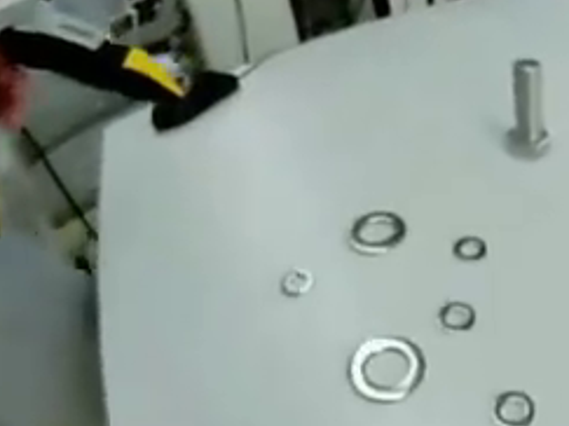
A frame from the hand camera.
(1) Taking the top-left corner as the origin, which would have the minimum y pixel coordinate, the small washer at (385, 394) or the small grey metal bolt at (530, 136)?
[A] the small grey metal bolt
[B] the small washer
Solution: [A] the small grey metal bolt
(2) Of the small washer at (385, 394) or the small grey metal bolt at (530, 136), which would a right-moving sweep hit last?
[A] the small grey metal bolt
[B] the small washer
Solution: [A] the small grey metal bolt
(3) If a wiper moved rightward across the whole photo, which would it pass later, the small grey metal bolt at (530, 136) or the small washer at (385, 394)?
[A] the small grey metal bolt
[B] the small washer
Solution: [A] the small grey metal bolt
